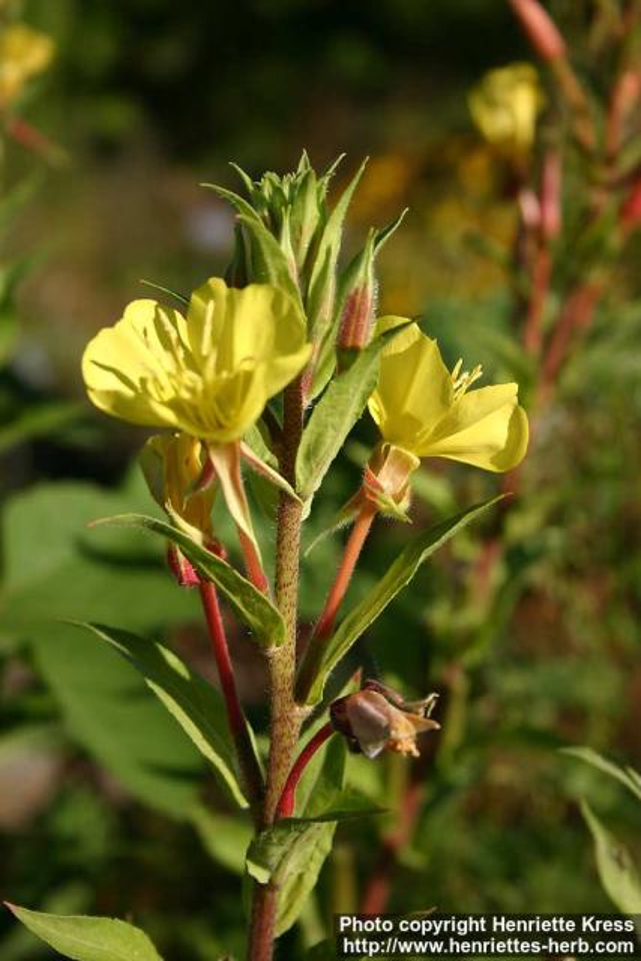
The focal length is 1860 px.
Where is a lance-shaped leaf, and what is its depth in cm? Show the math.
Pixel: (376, 604)
Edges: (296, 698), (493, 497)
Size in pixels = sqrt((493 - 296)^2 + (698 - 497)^2) = 281 px
Physical size ≈ 5.2 cm
Distance from the camera = focal length * physical size / size in pixels = 1860 * 5.2 / 281 = 34.4 cm
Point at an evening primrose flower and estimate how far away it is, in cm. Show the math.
Pixel: (203, 377)
Edges: (155, 302), (260, 581)
Size in pixels = sqrt((260 - 155)^2 + (581 - 302)^2) = 298 px
Physical size ≈ 5.2 cm
Distance from the camera = focal length * physical size / size in pixels = 1860 * 5.2 / 298 = 32.5 cm
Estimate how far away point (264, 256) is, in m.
0.323
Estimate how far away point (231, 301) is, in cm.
32.7
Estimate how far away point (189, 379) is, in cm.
32.8
